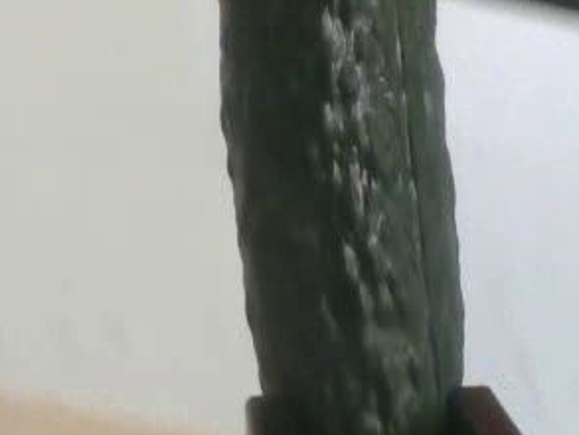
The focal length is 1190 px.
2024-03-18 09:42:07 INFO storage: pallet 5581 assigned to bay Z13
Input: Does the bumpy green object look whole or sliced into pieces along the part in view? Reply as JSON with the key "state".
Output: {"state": "whole"}
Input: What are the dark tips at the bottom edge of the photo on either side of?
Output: The long green vegetable
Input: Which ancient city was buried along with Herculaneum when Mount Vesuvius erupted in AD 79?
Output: Pompeii
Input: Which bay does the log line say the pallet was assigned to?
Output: The pallet was assigned to bay Z13.
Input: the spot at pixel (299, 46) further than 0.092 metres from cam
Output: yes
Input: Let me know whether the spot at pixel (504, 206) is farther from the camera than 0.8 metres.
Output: no
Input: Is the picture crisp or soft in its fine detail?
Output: The picture is soft and somewhat blurry, with little fine detail.
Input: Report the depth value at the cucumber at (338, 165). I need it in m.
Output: 0.163 metres
